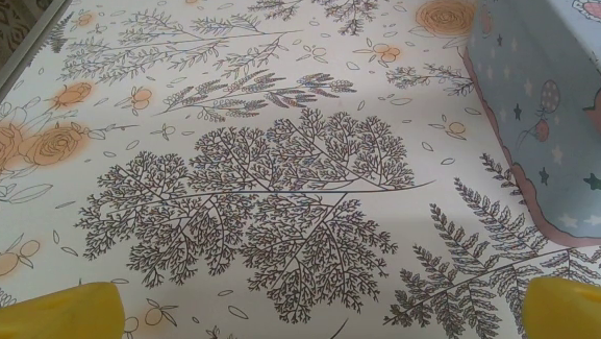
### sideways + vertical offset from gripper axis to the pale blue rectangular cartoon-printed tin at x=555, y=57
right 79 mm, then up 40 mm

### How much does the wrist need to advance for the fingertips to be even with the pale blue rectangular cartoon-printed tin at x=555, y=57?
around 66 mm

